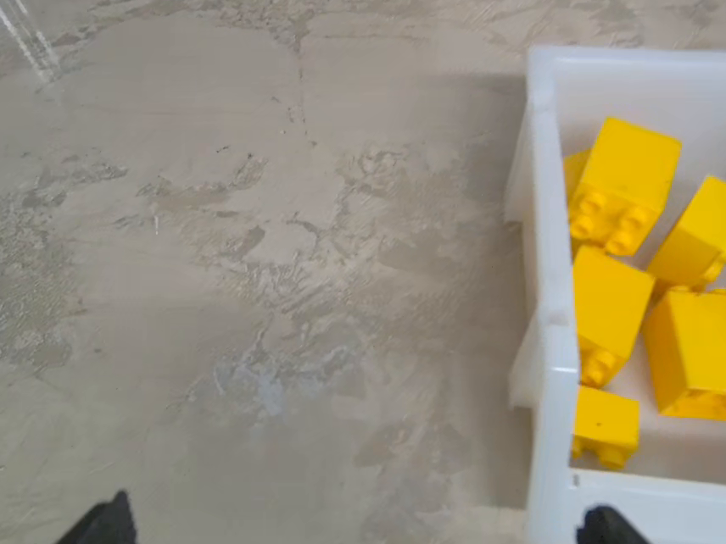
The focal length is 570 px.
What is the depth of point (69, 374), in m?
0.266
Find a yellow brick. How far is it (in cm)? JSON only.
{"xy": [700, 331], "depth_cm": 22.3}
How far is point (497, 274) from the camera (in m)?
0.279
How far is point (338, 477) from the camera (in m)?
0.234
